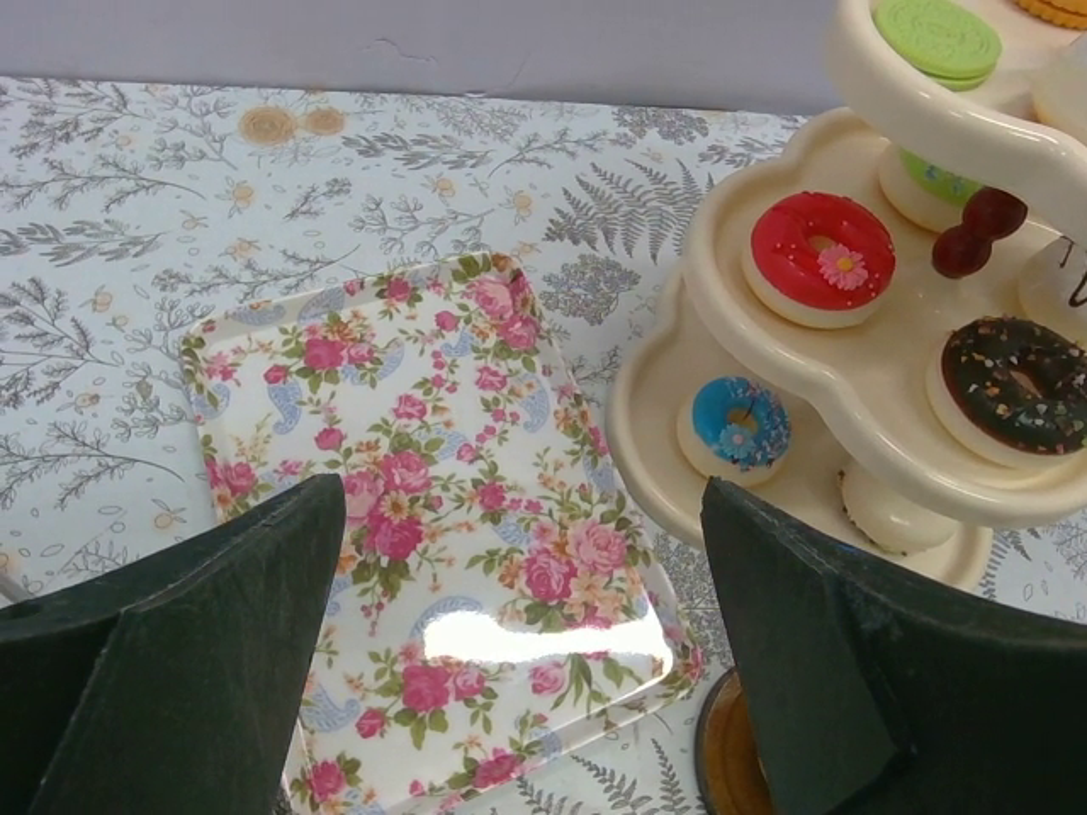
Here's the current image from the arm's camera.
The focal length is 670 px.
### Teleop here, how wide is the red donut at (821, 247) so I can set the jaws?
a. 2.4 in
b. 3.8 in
a. 2.4 in

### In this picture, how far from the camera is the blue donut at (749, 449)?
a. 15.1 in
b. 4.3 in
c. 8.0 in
a. 15.1 in

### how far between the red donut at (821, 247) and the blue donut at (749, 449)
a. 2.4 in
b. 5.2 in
b. 5.2 in

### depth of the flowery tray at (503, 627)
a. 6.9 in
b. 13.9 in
b. 13.9 in

